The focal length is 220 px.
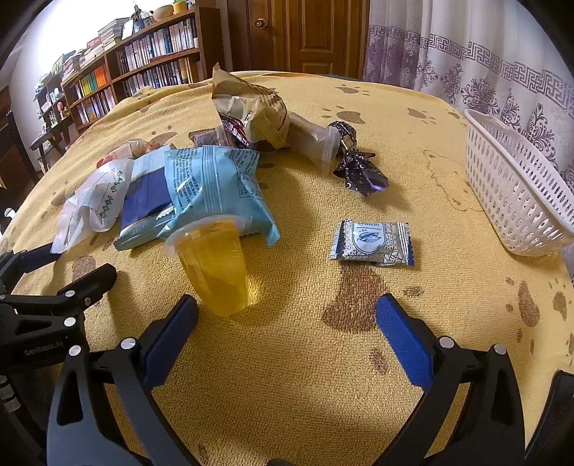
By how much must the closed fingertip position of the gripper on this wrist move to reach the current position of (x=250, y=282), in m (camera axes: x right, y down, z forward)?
(-0.021, -0.010, -0.007)

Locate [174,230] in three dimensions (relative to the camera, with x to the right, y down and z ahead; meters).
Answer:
(-0.064, -0.003, 0.117)

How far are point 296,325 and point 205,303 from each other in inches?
1.88

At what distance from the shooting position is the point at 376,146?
0.21 m

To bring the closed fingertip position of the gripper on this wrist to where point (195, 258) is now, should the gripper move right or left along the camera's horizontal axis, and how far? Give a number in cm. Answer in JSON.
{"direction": "left", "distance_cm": 4.4}

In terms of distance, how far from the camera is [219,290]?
0.10 metres

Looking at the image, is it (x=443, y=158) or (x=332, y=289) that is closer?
(x=332, y=289)

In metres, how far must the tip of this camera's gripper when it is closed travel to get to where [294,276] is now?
0.01

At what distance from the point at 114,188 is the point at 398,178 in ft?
0.81

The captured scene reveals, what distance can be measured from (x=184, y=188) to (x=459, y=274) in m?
0.19

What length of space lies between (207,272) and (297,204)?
0.274 feet

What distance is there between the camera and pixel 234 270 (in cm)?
10.3

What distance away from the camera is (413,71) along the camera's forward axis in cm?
58.6

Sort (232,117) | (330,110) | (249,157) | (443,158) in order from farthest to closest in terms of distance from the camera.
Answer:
1. (330,110)
2. (443,158)
3. (232,117)
4. (249,157)

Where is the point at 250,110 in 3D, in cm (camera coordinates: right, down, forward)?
(-2.6, -9.4, 14.6)

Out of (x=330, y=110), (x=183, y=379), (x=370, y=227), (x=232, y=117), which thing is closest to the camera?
(x=183, y=379)

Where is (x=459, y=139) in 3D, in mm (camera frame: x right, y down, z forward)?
(272, -149, 239)

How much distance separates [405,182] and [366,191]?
6.3 cm

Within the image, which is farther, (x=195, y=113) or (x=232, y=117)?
(x=195, y=113)

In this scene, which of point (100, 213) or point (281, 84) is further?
point (281, 84)

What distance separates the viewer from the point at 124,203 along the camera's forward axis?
0.15 metres

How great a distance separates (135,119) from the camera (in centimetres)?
28.2

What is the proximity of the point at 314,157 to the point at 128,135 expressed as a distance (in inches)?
11.39

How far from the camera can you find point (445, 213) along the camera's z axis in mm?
148

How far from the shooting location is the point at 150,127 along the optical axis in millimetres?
260

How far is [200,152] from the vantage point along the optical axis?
13.8 centimetres

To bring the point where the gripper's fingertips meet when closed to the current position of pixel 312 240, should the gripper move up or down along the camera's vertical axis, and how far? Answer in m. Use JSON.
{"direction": "up", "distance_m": 0.033}
